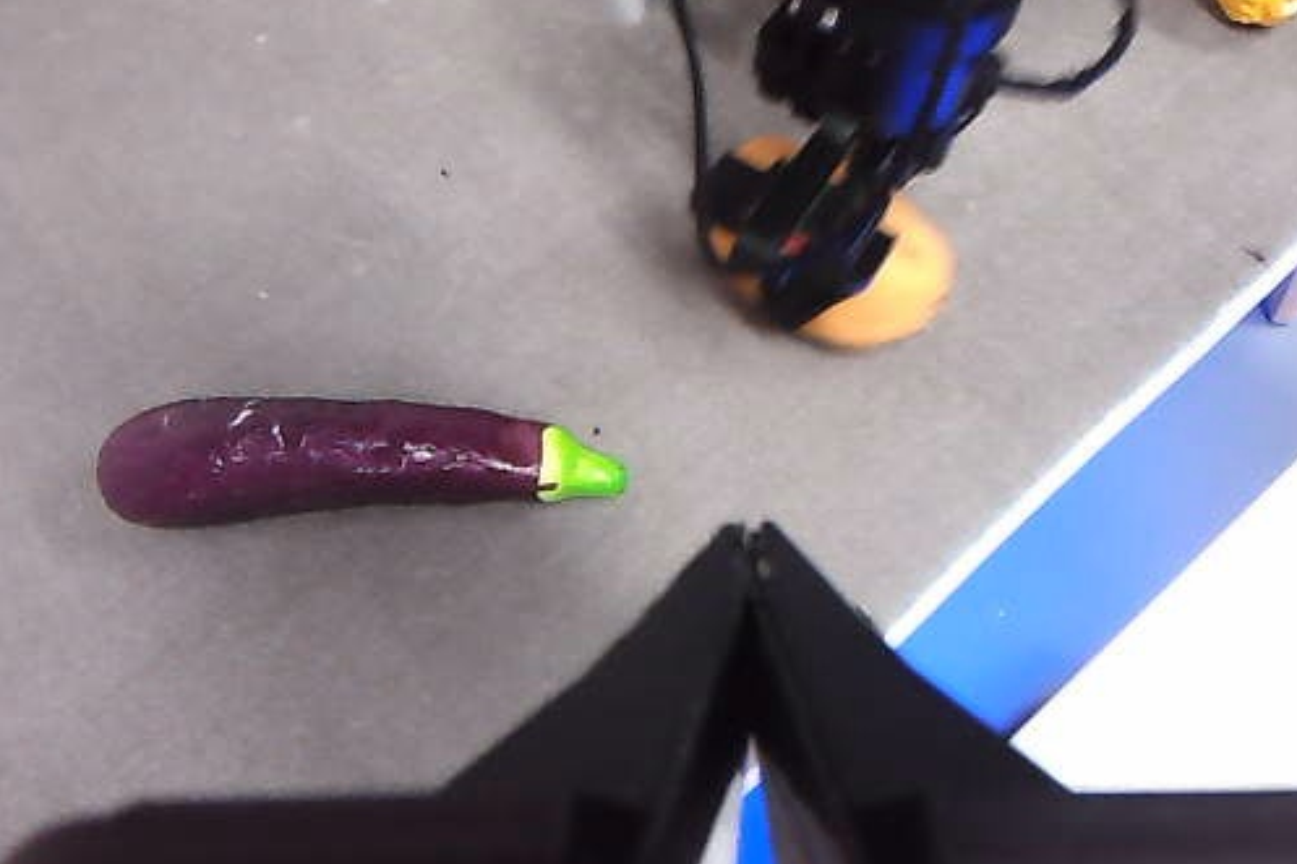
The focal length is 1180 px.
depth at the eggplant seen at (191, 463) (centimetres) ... 37.7
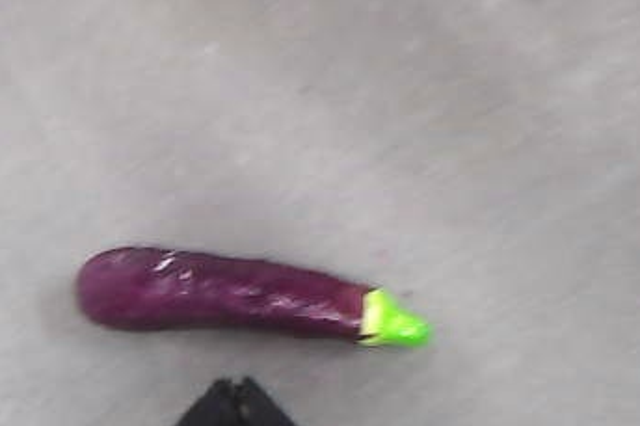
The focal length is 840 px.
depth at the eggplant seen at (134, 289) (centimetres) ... 39.3
